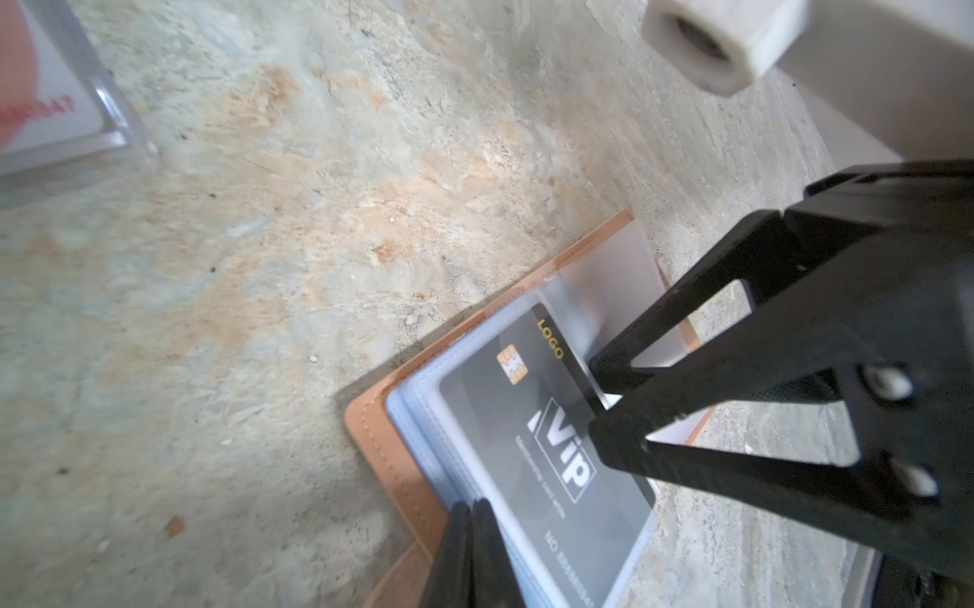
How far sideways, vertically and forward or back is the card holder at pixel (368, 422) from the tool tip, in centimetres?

2.9 left, 2.0 up, 1.2 forward

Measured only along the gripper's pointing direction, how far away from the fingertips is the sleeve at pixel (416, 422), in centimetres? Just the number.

1.3

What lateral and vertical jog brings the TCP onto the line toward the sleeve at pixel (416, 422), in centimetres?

1.6 left, 1.9 up

